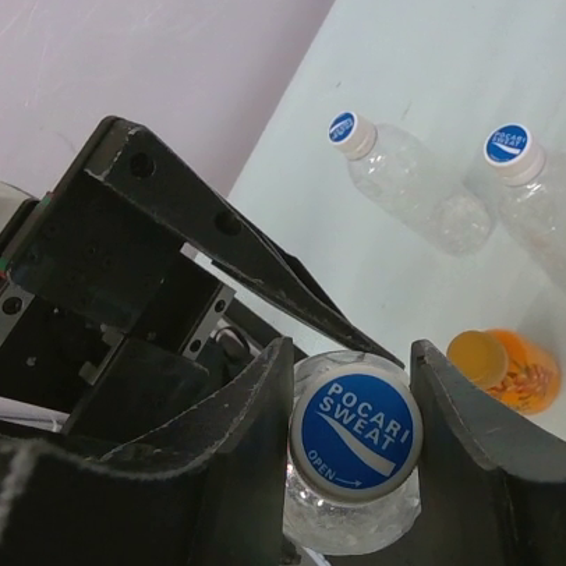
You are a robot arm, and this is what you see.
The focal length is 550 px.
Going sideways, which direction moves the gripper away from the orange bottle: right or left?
Left
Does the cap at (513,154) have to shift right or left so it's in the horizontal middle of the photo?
Left
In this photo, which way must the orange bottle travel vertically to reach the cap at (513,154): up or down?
Up
